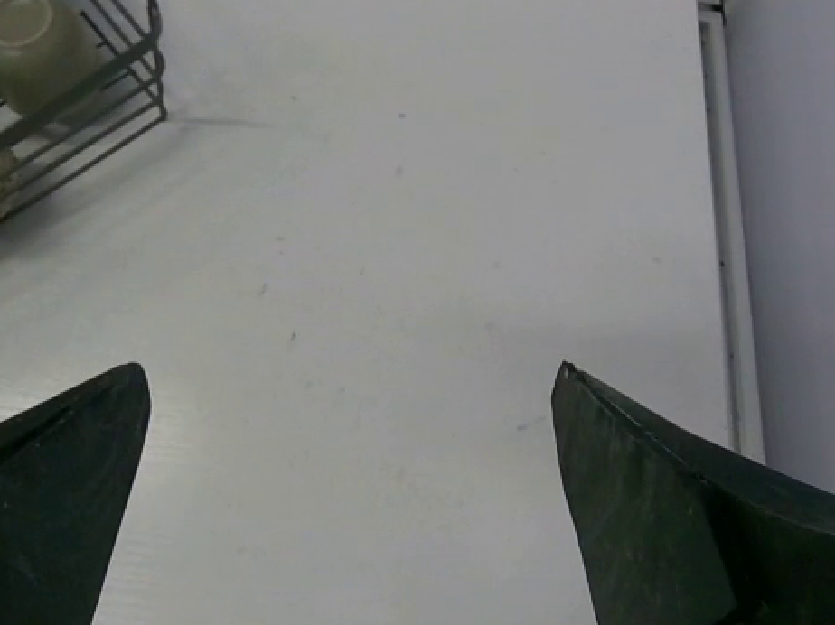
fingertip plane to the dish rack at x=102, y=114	28.0 centimetres.
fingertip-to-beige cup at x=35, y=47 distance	35.3 centimetres.
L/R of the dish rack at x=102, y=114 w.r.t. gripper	Left.
